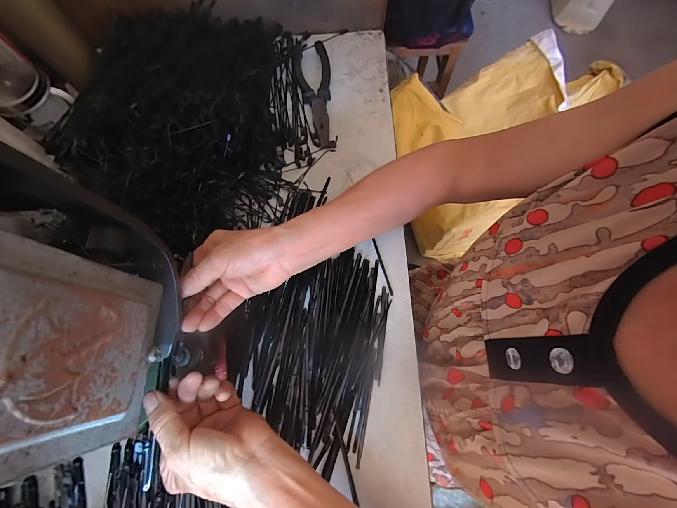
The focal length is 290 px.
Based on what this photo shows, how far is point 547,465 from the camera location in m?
0.176

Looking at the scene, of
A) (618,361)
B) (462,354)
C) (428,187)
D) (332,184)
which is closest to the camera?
(618,361)

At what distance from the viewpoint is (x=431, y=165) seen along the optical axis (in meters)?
0.300

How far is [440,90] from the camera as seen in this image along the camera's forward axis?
3.407 feet

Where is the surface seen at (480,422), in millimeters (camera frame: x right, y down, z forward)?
(110, 130, 223)

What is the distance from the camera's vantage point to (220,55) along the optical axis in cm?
40.8

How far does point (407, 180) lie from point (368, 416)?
9.65 inches

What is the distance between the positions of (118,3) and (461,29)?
829 millimetres

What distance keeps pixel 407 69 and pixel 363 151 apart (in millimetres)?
515

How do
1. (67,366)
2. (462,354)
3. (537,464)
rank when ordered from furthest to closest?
(462,354), (537,464), (67,366)

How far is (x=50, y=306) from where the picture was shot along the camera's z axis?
119 mm

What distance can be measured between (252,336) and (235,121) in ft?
0.863

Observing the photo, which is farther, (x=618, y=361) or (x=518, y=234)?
(x=518, y=234)

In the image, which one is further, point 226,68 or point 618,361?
point 226,68

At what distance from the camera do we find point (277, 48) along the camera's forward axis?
1.508ft

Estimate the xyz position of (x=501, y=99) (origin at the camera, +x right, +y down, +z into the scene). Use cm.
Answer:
(47.9, -45.3, 85.1)

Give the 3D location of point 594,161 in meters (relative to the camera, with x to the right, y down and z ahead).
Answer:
(0.168, -0.061, 0.190)

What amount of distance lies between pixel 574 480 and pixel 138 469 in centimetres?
35.0

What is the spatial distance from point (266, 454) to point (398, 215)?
241mm

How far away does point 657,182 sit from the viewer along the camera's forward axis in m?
0.161

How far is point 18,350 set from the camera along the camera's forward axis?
0.349 feet

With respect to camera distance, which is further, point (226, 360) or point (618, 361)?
point (226, 360)

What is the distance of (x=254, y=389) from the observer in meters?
0.306
